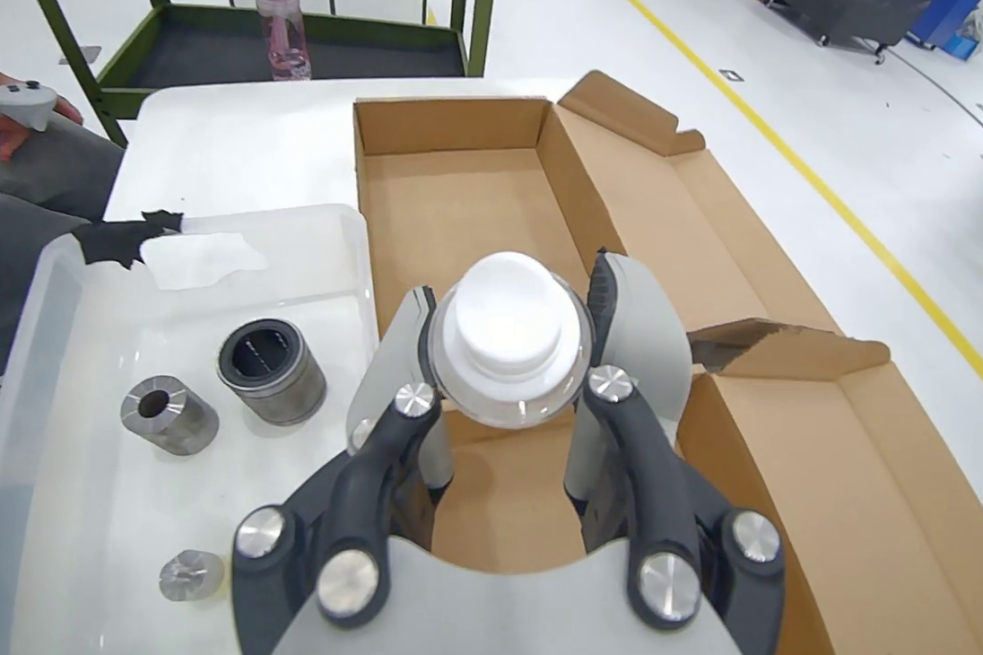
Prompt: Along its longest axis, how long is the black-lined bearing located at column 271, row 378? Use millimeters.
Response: 80 millimetres

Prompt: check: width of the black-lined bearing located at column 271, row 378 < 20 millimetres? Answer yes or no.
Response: No

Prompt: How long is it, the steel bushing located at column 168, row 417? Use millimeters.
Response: 60 millimetres

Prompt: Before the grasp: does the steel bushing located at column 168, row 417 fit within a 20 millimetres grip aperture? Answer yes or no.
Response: No

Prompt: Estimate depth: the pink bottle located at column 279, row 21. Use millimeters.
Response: 746 millimetres

